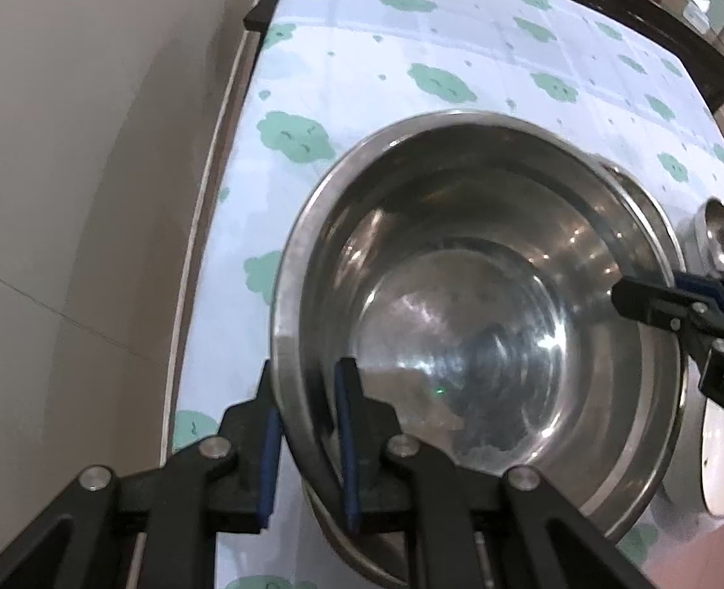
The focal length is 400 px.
[INFO] the point at x=42, y=337 depth (millimeters): 359
[INFO] far object the point at x=113, y=293 vs the point at x=116, y=526: point at x=113, y=293
[INFO] depth at the point at x=129, y=413 (millimeters): 623
[INFO] the point at x=438, y=55 camera distance (millimeters): 358
[INFO] deeper of the point at x=419, y=303 and the point at x=102, y=540: point at x=419, y=303
[INFO] direct distance the point at x=419, y=303–the point at x=116, y=526 (millimeters): 141
[INFO] the point at x=102, y=540 to the point at x=42, y=337 dist (millimeters): 458
